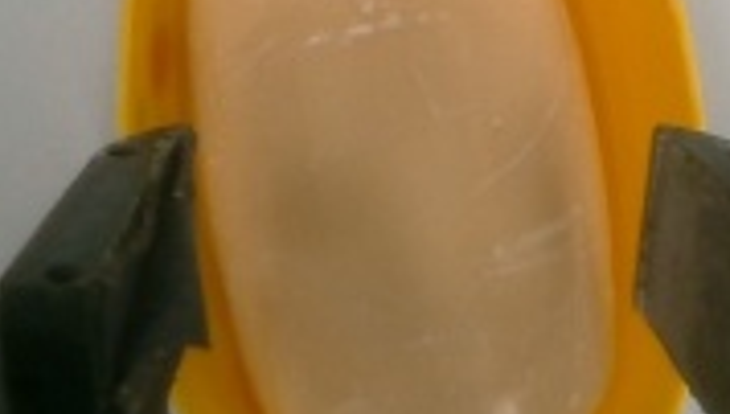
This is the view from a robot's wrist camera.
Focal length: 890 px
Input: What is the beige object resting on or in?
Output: A yellow-orange holder or dish
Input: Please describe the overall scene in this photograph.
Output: Two dark gripper jaws stand at the left and right edges of the view, on either side of a smooth, rounded beige object. That object lies against a yellow-orange item with a curved outline, and the background is a plain pale grey surface.
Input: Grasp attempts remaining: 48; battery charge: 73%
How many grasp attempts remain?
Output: 48 grasp attempts
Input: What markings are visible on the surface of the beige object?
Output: Its surface bears several faint, pale scratches or scuff marks.
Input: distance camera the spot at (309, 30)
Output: About 13.0 cm.
